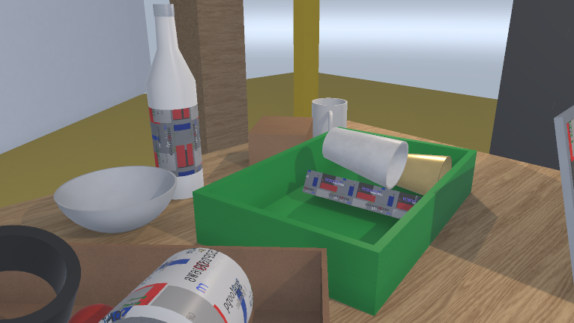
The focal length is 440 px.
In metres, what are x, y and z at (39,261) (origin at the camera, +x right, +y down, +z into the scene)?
(-0.213, 0.086, 0.383)

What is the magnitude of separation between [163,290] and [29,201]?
0.576m

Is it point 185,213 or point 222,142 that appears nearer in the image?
point 185,213

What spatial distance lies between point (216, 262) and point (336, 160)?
37.9cm

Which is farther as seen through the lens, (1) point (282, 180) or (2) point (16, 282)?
(1) point (282, 180)

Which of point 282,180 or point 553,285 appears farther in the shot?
point 282,180

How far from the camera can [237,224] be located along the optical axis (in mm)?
535

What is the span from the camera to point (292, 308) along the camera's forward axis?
0.455 m

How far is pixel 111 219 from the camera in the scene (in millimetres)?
571

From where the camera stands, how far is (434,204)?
0.562 meters

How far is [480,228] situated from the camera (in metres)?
0.621

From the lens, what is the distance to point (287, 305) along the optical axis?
45.4 centimetres

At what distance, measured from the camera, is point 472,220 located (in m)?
0.644

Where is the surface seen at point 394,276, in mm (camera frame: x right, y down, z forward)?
(118, 127, 481)

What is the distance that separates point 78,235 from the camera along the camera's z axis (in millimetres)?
616

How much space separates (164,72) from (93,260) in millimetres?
317

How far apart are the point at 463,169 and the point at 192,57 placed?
7.629 ft
